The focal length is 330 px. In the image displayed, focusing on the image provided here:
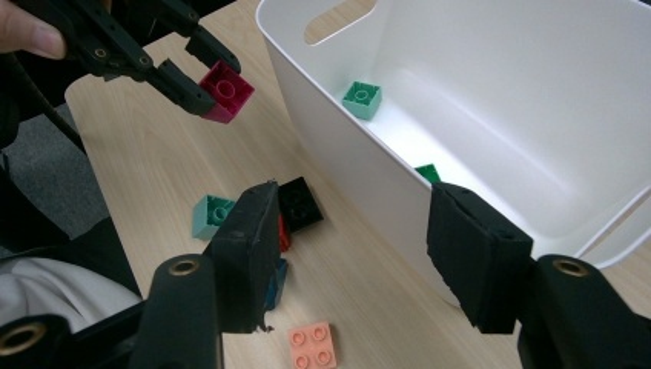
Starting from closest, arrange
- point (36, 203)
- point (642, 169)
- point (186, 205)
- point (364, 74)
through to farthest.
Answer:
point (642, 169)
point (186, 205)
point (364, 74)
point (36, 203)

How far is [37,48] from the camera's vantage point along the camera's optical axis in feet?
0.60

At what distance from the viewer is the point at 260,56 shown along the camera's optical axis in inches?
16.93

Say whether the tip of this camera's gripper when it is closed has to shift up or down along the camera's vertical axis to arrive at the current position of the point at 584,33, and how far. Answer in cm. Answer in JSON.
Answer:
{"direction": "up", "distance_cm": 11.1}

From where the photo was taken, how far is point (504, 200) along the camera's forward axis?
11.73 inches

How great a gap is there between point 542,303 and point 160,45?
52.8cm

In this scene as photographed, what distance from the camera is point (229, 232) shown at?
0.07 meters

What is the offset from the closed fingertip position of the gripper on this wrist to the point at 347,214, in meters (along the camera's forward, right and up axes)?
(0.199, 0.012, -0.022)

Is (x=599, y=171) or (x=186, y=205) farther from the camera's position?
(x=186, y=205)

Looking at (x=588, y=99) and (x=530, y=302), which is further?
(x=588, y=99)

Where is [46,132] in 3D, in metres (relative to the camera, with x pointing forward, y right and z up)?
(1.223, -1.028, 0.189)

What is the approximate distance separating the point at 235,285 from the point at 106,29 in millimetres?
192

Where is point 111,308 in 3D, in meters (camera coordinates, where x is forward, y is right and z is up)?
(0.319, -0.206, -0.120)

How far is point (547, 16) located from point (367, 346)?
28.0 cm

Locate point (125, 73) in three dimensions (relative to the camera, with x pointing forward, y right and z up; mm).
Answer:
(199, -120, 67)

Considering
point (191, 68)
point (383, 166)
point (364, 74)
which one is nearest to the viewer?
point (383, 166)

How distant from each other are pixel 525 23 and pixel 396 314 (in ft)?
0.82

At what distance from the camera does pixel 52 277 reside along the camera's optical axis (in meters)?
0.33

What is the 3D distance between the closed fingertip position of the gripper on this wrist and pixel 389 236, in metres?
0.17

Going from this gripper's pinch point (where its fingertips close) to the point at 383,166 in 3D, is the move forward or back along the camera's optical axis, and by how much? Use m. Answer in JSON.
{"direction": "forward", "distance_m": 0.068}

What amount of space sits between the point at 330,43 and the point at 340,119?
0.15m

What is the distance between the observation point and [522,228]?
0.933 ft

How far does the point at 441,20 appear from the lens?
0.32m

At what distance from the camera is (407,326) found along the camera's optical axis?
0.854ft

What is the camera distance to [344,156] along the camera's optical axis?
0.23 metres

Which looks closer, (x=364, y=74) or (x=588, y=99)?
(x=588, y=99)

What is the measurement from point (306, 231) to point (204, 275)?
245 millimetres
